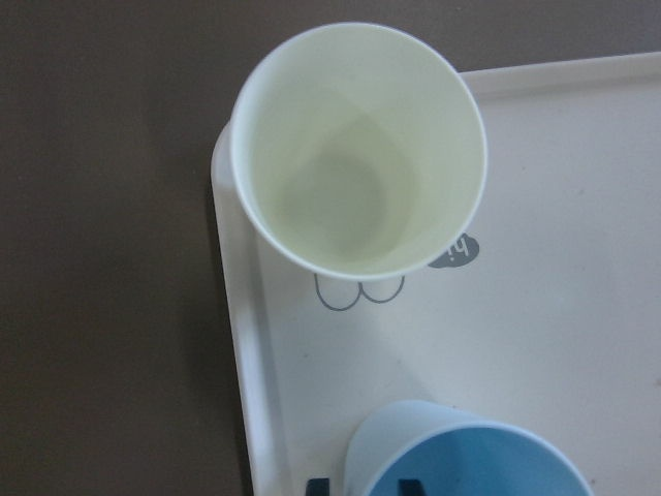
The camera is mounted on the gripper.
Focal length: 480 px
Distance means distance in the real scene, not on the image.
- So how far is the point at 252,33 from the point at 140,284?
- I get 129mm.
- Under 500mm from the camera, the point at 129,323? Reply YES or NO.
- YES
- depth from camera for the point at 659,399
- Roughly 230mm.
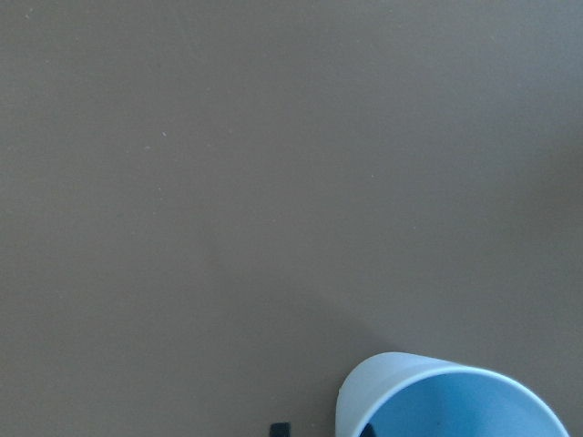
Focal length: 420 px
- So how far is the point at 350,45 from the point at 157,335?
- I get 185mm.
- Under 500mm from the camera, the point at 189,385? Reply YES or NO.
- YES
- depth from camera for the point at 80,130
- Roughly 224mm.
